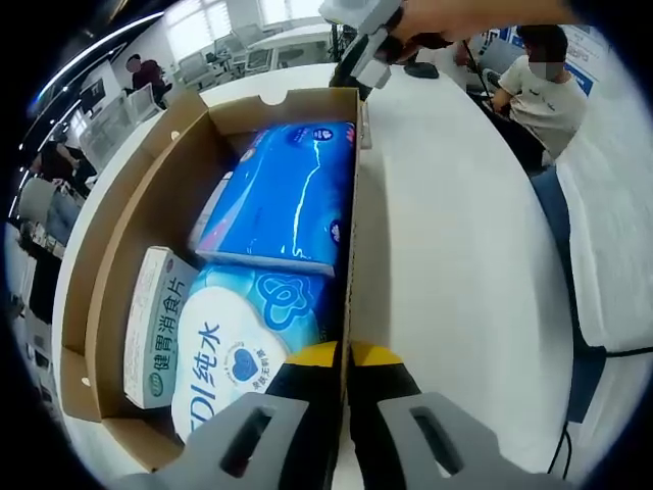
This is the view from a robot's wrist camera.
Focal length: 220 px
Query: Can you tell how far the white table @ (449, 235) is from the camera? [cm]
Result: ~17.8 centimetres.
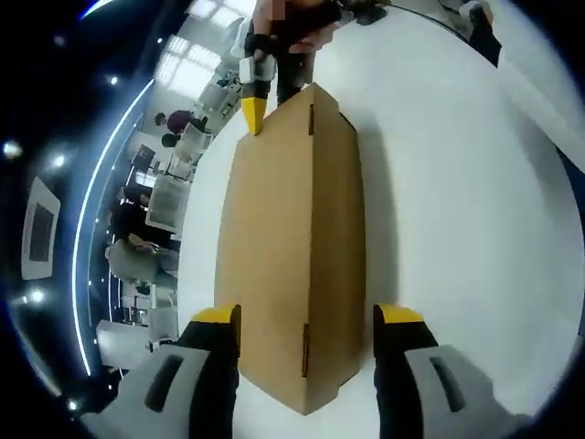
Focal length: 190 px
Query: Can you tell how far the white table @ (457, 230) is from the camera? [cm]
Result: ~12.6 centimetres.
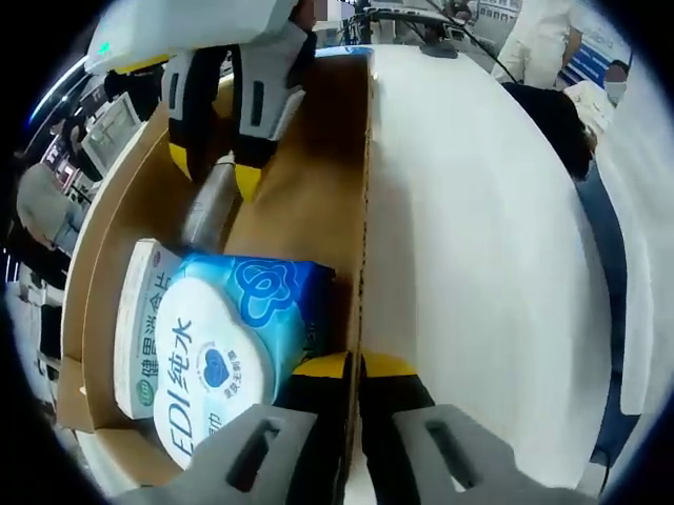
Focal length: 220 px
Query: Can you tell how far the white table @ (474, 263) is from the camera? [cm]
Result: ~14.0 centimetres.
